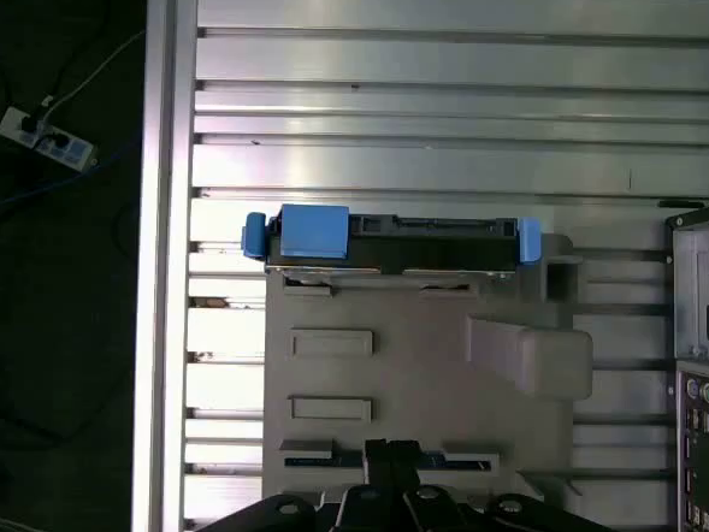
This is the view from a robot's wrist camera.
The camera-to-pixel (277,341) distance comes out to 33.4 centimeters.
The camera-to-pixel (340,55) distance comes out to 35.6 centimeters.
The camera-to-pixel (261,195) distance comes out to 35.3 centimeters.
